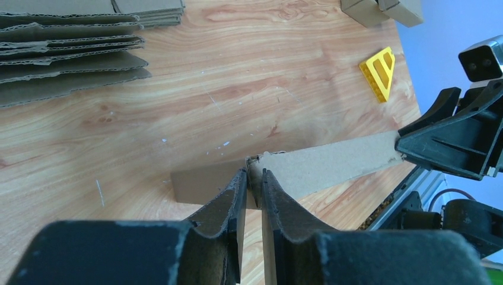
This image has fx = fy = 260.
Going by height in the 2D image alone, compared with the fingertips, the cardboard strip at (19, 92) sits higher.
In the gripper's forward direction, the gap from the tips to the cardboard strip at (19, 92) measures 0.038 m.
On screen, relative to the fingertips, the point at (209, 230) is lower.
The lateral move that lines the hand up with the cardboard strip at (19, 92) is 0.139 m left.
